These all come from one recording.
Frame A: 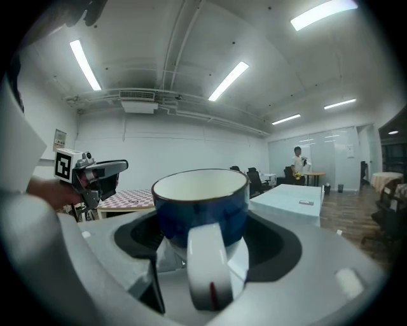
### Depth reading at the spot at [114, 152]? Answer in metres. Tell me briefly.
Depth: 2.29 m.

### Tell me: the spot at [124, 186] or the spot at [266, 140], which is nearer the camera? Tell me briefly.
Should be the spot at [124, 186].

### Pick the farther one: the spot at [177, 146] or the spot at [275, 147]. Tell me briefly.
I think the spot at [275, 147].

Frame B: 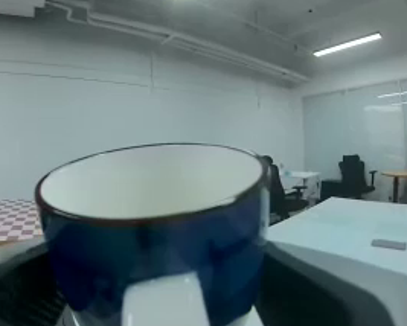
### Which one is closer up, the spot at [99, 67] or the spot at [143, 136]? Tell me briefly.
The spot at [99, 67] is nearer.

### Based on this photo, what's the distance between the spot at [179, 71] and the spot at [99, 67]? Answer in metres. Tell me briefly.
Around 1.36 m, point to point.

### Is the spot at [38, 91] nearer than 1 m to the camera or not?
no

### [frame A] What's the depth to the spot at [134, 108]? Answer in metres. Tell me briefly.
About 2.21 m.

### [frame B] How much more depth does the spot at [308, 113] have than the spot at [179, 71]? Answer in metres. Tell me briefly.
Depth difference is 1.93 m.

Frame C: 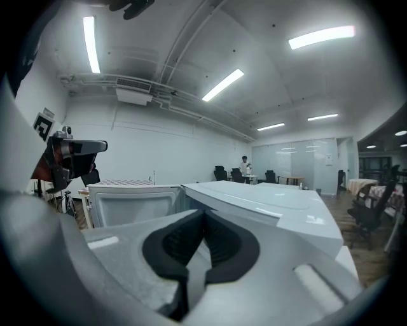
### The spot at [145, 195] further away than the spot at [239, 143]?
no

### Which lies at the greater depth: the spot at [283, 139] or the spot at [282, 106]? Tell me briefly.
Probably the spot at [283, 139].

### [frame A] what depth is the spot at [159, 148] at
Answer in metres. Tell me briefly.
About 2.88 m from the camera.

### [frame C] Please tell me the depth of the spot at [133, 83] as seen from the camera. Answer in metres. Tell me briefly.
It's roughly 1.65 m from the lens.

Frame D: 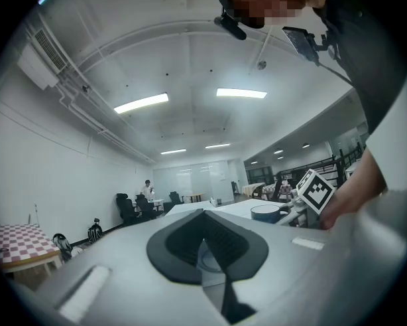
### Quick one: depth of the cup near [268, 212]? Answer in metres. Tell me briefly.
It's 0.20 m away.

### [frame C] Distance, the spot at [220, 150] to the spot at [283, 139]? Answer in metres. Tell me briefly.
Approximately 3.48 m.

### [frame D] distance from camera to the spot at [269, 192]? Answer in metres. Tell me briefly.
Looks like 2.53 m.

